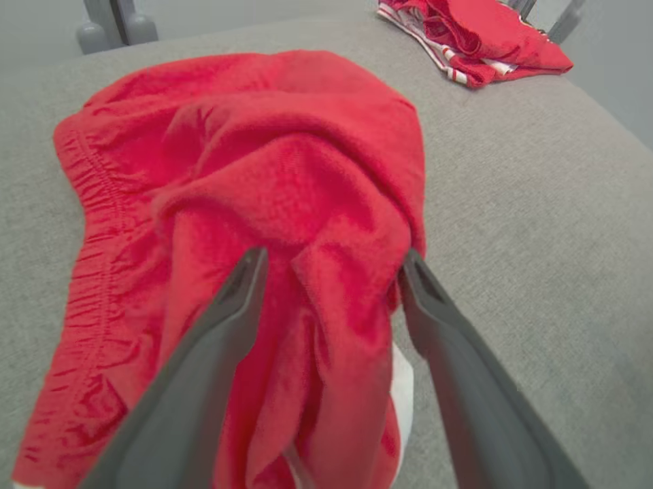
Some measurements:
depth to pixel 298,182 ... 0.105 meters.
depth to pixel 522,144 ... 0.283 meters.
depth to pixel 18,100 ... 0.219 meters.
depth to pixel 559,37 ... 0.866 meters.
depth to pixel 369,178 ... 0.101 meters.
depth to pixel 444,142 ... 0.260 meters.
